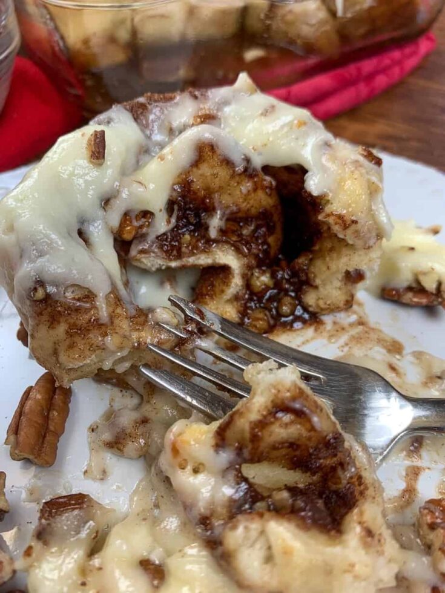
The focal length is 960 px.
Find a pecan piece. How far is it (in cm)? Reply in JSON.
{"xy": [39, 422], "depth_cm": 23.7}
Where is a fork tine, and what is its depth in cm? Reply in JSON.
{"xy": [254, 340], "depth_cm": 24.6}
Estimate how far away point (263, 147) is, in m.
0.255
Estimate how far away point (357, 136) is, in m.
0.355
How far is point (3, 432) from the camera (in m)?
0.241
